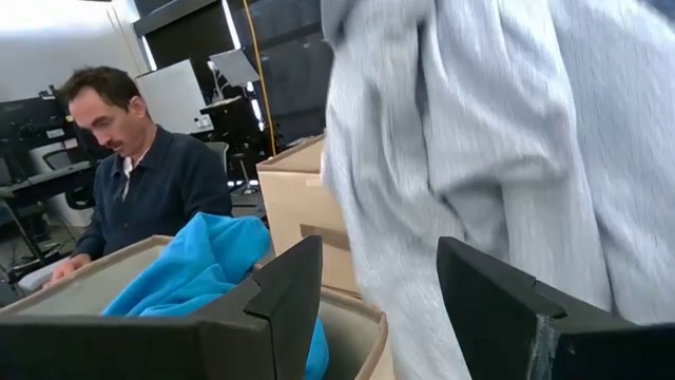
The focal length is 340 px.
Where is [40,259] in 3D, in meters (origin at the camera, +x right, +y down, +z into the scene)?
(-2.348, 0.514, 2.642)

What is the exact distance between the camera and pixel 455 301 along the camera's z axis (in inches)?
3.56

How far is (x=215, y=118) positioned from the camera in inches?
113.32

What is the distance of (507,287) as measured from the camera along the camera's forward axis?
69 millimetres

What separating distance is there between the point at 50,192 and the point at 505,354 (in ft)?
10.943

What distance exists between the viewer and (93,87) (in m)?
0.981

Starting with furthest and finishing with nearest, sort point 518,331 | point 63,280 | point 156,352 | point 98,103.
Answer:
point 98,103
point 63,280
point 518,331
point 156,352

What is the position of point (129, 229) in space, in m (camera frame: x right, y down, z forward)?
(-0.658, 0.112, 1.054)

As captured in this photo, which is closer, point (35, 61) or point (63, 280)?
point (63, 280)

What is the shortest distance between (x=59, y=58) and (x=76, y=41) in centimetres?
24.2

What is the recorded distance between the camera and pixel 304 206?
1.719 feet

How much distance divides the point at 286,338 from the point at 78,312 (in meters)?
0.338

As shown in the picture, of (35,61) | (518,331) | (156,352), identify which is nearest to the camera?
(156,352)

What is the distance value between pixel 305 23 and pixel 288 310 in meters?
3.632

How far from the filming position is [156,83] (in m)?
3.491

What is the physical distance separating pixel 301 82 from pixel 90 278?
3363 mm

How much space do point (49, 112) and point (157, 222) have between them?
2.019 metres

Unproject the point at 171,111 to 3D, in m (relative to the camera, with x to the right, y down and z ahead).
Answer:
(-1.756, -0.851, 3.522)

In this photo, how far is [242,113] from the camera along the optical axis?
9.029 feet

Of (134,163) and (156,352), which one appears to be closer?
(156,352)

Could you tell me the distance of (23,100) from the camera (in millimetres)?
2201

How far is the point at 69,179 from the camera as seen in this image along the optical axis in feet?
8.702

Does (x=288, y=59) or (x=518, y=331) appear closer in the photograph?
(x=518, y=331)
